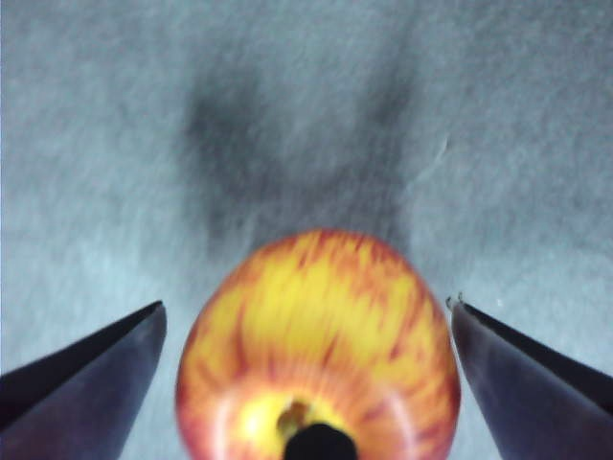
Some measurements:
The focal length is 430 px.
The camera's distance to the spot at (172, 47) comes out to 5.3 inches.
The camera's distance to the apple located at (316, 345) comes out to 3.6 inches.
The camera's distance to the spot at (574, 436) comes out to 3.3 inches.
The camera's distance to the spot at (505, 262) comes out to 6.0 inches.
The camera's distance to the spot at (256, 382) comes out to 3.7 inches.
